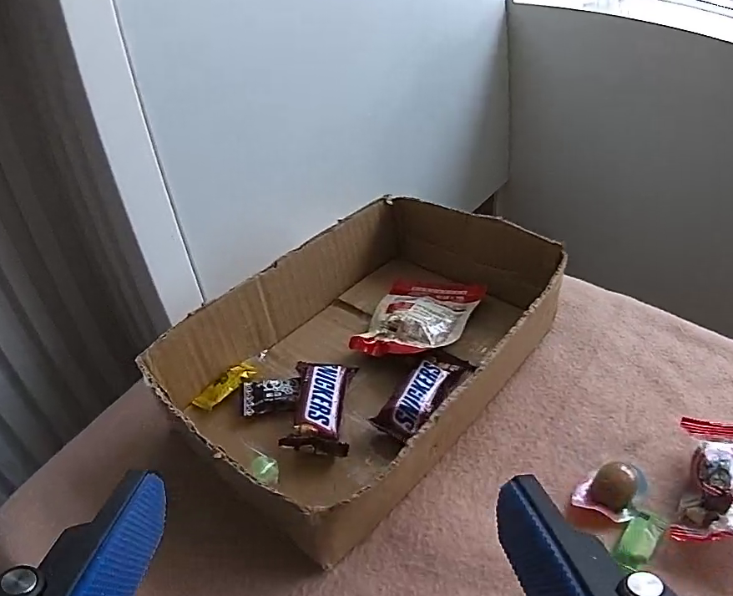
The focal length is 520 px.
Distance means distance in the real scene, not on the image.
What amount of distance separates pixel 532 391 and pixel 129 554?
0.282m

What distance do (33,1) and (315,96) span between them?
257 millimetres

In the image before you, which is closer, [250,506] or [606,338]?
[250,506]

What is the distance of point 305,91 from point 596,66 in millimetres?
473

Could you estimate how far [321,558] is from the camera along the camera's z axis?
22.0 cm

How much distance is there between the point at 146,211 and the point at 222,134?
3.46 inches

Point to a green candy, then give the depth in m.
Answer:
(636, 540), 0.221 m

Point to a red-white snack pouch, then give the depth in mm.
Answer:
(421, 316), 351 mm

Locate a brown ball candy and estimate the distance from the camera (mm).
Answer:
(611,481), 242 mm

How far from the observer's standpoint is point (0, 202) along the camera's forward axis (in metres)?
0.347

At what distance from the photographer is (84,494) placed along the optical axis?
277 mm

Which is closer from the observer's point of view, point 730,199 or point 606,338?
point 606,338

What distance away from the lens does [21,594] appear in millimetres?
56

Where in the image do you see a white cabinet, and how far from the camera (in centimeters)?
(291, 64), 40.5 centimeters

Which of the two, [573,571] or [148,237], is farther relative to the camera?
[148,237]

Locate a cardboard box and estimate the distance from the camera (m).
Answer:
(407, 466), 0.232 m

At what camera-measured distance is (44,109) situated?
32.8cm

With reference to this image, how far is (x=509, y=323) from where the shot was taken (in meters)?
0.364

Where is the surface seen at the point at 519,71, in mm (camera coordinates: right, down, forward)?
(242, -355, 727)

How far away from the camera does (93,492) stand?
277 mm

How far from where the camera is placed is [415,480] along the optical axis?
0.255 metres

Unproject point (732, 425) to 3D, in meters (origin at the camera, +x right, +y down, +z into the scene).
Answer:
(0.245, 0.076, 0.270)
